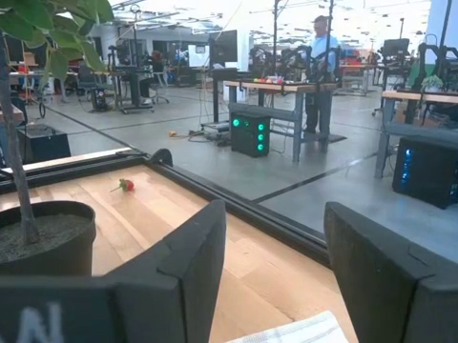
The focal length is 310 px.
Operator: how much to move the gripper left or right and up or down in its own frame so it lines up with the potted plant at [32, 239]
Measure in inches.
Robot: left 8.9, down 4.7
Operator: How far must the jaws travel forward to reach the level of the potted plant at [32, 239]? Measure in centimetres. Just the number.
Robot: 16.9
